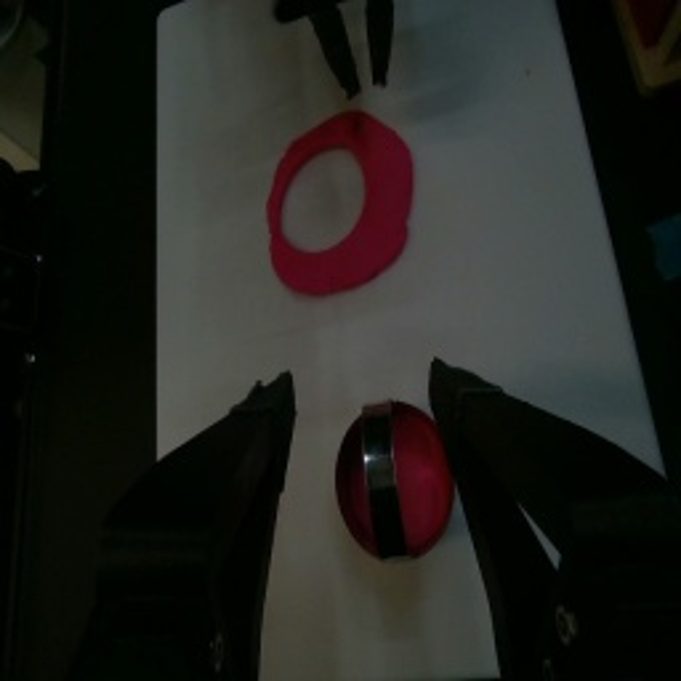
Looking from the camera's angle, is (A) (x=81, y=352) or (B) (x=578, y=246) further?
(A) (x=81, y=352)

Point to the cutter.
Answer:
(387,482)

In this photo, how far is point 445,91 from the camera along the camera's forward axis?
24.3cm

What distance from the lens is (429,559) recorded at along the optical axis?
0.20 metres

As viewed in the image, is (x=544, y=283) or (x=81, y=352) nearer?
(x=544, y=283)

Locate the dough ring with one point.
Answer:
(341, 203)

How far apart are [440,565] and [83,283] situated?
10.80 inches

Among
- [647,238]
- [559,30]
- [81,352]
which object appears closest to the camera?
[647,238]

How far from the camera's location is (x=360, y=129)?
252 mm

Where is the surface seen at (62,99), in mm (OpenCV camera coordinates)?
(-228, -150, 342)

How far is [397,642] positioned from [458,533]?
0.157 ft

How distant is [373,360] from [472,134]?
111mm

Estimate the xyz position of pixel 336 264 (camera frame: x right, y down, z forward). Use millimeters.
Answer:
(-1, -33, 239)

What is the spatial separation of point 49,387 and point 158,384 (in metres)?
0.10

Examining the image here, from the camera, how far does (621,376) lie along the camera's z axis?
0.19m

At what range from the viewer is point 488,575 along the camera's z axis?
106mm

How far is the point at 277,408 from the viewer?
11.9cm

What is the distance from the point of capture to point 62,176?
324mm

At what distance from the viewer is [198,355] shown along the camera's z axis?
0.831 ft
